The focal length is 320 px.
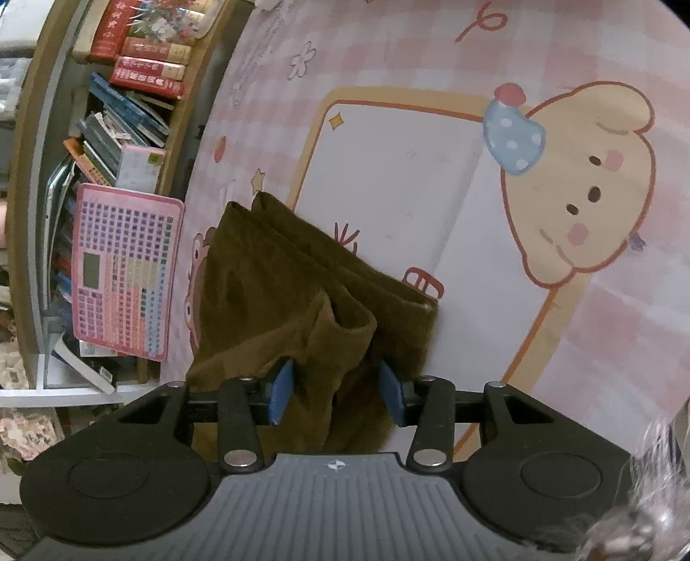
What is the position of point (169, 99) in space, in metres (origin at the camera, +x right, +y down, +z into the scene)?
(-0.300, -0.343, 0.461)

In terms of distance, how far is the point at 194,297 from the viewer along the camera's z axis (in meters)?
0.418

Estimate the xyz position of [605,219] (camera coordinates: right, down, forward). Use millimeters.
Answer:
(108, -27, 92)

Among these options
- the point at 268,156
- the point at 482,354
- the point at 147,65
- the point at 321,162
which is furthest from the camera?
the point at 147,65

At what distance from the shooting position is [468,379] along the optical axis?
0.138 meters

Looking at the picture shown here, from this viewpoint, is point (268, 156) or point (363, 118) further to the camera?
point (268, 156)

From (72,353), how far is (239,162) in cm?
53.0

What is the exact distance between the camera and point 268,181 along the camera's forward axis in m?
0.275

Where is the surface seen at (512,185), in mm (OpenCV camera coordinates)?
(80, -45, 123)

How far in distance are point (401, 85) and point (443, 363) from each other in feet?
0.535

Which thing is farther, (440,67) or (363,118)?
(363,118)

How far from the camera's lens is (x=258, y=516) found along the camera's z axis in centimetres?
4.1

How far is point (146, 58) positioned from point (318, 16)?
0.404m

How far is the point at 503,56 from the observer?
0.384 feet

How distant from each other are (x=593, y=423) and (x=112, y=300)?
0.654 meters

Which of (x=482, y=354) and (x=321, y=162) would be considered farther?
(x=321, y=162)

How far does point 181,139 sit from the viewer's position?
44.6cm

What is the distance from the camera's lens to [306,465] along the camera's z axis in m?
0.055

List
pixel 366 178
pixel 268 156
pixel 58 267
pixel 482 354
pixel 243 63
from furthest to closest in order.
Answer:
1. pixel 58 267
2. pixel 243 63
3. pixel 268 156
4. pixel 366 178
5. pixel 482 354

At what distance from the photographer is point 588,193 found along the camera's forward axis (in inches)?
3.80

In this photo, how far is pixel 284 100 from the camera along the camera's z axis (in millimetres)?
264

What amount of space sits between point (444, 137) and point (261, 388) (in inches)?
5.73

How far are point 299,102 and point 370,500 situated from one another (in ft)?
0.923
